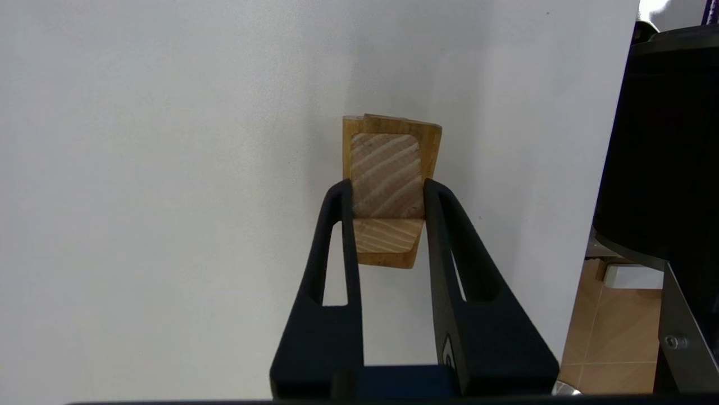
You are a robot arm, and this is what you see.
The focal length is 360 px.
Pixel (x=224, y=97) and pixel (x=191, y=291): which is further from the camera? -> pixel (x=191, y=291)
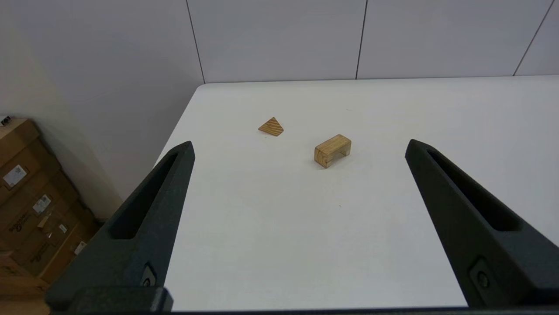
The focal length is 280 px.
Pixel (x=274, y=150) and pixel (x=339, y=281): which is further from the camera? -> pixel (x=274, y=150)
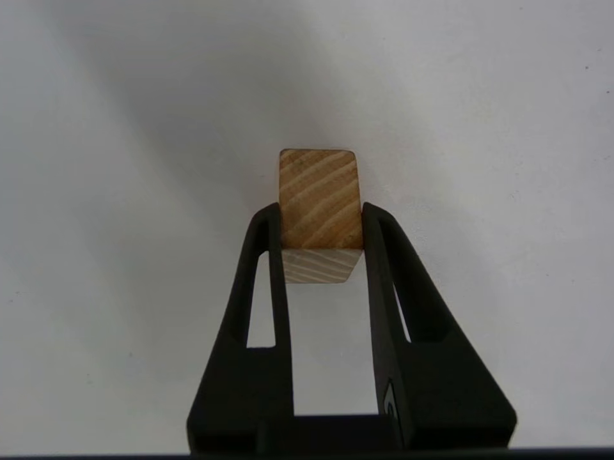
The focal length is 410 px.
The triangular block at (x=320, y=198) and pixel (x=297, y=302): which is further from the camera? -> pixel (x=297, y=302)
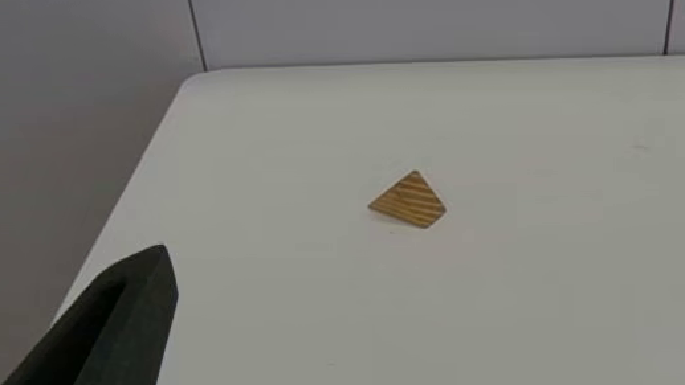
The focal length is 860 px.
The triangular wedge at (x=408, y=200) and pixel (x=195, y=369): which is further from the camera? -> triangular wedge at (x=408, y=200)
